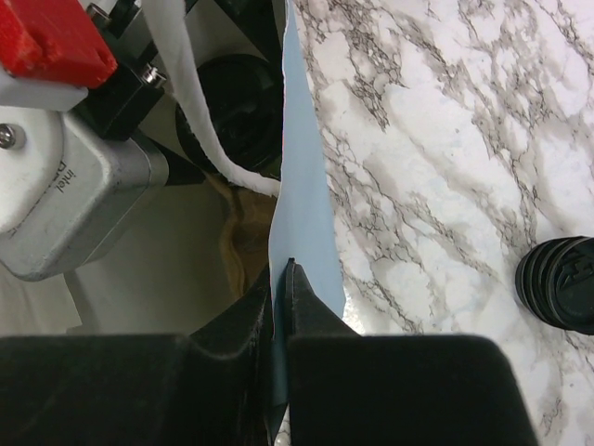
What's the camera's distance to the surface at [351, 316]?
1: 38.0 centimeters
2: 21.0 centimeters
=> 1
Give the depth of the surface at [104, 405] relative to the camera.
1: 3.0 centimeters
2: 1.8 centimeters
=> 1
The surface at [446, 205] and the surface at [224, 67]: distance?
1: 26.9 centimeters
2: 47.1 centimeters
=> 1
depth of the surface at [246, 57]
1: 25.6 centimeters
2: 13.2 centimeters
=> 1
What's the depth to the surface at [428, 128]?
1: 19.2 centimeters
2: 4.4 centimeters
3: 9.2 centimeters
4: 40.2 centimeters
=> 4
What's the camera's distance to the surface at [271, 428]?
1: 13.9 centimeters
2: 9.1 centimeters
=> 2
Depth of the surface at [224, 67] from the viewer?
1: 37.7 centimeters
2: 17.7 centimeters
3: 12.1 centimeters
4: 25.8 centimeters
=> 4
Does the surface at [446, 205] fall at a range of less than 30 centimeters from the camera?
1: Yes
2: No
=> 2
